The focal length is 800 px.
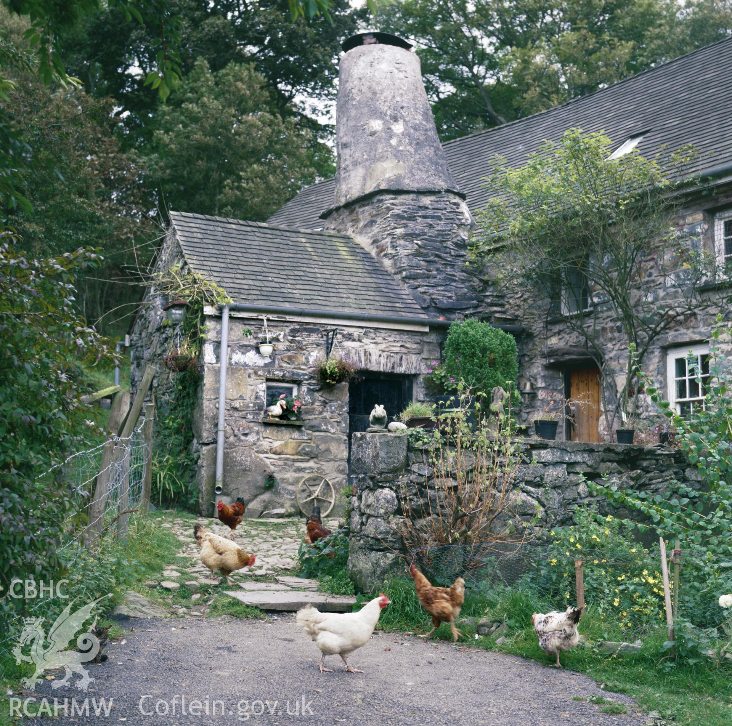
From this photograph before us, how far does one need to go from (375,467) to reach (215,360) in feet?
15.9

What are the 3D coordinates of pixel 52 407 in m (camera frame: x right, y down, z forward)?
(-1.56, 0.22, 3.99)

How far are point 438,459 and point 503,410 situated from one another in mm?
3937

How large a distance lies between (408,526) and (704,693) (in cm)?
281

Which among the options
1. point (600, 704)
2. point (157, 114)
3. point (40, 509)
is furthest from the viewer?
point (157, 114)

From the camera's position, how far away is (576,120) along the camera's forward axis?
16.2m

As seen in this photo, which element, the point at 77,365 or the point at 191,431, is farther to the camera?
the point at 191,431

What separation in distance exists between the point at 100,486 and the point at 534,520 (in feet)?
12.8

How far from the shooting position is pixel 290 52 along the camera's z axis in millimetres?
26641

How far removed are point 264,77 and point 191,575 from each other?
21.1 meters

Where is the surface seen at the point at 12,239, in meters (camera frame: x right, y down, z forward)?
(-1.94, -0.68, 4.40)

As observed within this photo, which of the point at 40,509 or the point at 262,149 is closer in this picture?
the point at 40,509

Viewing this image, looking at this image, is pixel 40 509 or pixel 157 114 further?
pixel 157 114

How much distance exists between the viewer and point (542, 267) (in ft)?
42.0

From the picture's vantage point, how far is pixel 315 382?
12.0 metres

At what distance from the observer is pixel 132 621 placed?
20.5 feet

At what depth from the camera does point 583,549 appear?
22.0ft

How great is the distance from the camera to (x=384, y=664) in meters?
5.54

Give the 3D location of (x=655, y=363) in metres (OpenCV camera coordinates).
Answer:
(4.21, 0.01, 11.65)

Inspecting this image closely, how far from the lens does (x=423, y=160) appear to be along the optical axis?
48.6 ft

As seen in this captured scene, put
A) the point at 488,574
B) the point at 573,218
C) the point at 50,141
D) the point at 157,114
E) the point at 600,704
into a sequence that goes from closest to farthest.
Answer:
1. the point at 600,704
2. the point at 488,574
3. the point at 573,218
4. the point at 50,141
5. the point at 157,114

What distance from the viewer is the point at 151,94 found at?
85.6 feet

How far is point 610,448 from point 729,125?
654 centimetres
